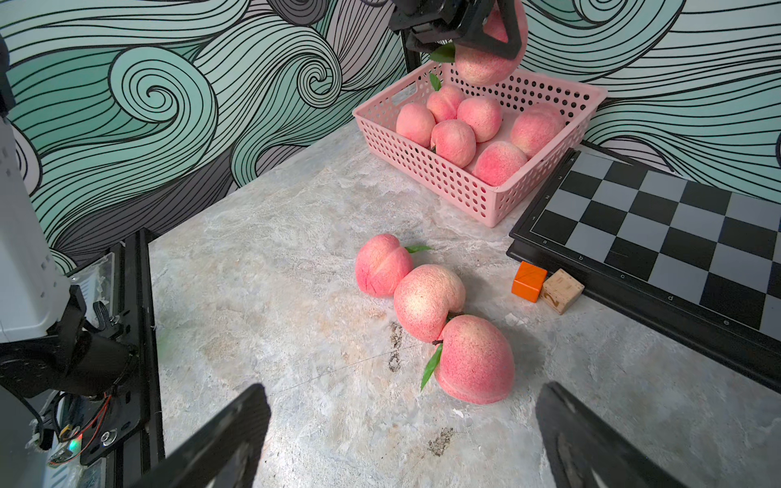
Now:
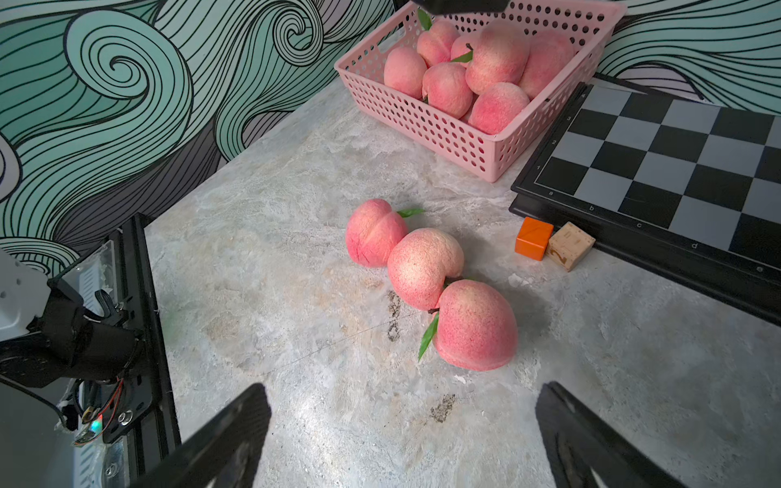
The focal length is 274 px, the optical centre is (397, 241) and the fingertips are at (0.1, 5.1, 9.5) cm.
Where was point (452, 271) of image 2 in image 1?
[455, 306]
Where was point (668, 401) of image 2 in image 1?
[653, 443]
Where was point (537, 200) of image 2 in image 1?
[532, 247]
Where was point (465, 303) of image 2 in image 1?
[468, 336]
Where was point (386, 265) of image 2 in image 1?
[392, 296]
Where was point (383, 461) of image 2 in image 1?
out of view
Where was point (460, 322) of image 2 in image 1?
[463, 354]
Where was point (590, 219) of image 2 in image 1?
[579, 267]
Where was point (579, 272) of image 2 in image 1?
[569, 316]
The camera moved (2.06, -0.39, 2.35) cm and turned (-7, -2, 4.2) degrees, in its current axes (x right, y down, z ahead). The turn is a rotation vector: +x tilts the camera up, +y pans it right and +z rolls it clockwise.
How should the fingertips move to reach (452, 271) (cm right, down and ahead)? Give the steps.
Match in image 1: (455, 306)
Lens distortion: small
Corrected for the turn = (455, 306) rotated by (7, 2, -4.2) degrees = (467, 267)
Shift in x = 467 - 452 = 15 px
Pixels from centre = 467 - 397 = 70 px
Depth = (focal length * move right - pixels from centre * move ahead) / shift = (274 * 2.06 - 70 * 2.35) / 15 = (564.44 - 164.5) / 15 = 399.94 / 15 = 26.7 cm
Right of the camera ~ 5.4 cm
Down from the camera ~ 2.7 cm
Offset = (right, down, depth) - fingertips = (5.4, 2.7, 26.7) - (0.1, 5.1, 9.5) = (5.3, -2.4, 17.2) cm
Between the fingers? no
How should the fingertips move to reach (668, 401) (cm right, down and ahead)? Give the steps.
Match in image 1: (653, 443)
Lens distortion: small, but non-square pixels can throw off triangulation
Depth ~ 21.8 cm
Right of the camera ~ 21.6 cm
Down from the camera ~ 11.9 cm
Offset = (right, down, depth) - fingertips = (21.6, 11.9, 21.8) - (0.1, 5.1, 9.5) = (21.5, 6.8, 12.3) cm
Between the fingers? no
